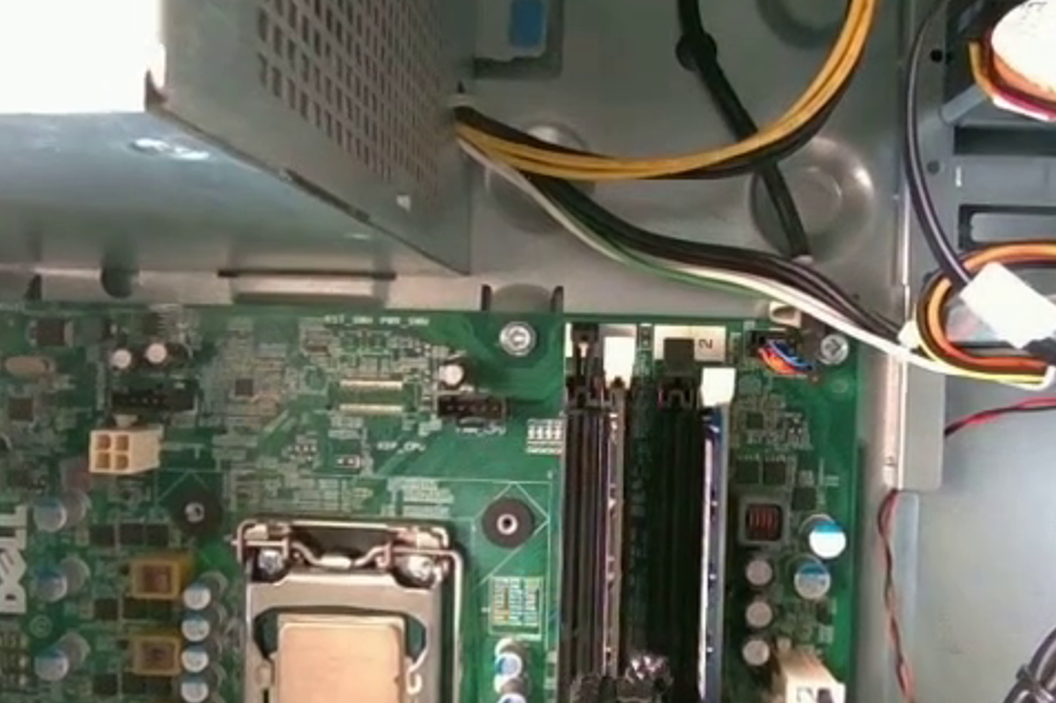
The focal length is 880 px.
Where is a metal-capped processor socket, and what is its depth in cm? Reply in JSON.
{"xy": [342, 677], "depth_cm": 20.2}
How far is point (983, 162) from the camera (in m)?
0.20
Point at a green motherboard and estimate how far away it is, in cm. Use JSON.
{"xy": [364, 402], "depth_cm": 20.7}
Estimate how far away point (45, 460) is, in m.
0.21
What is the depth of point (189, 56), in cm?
6.9
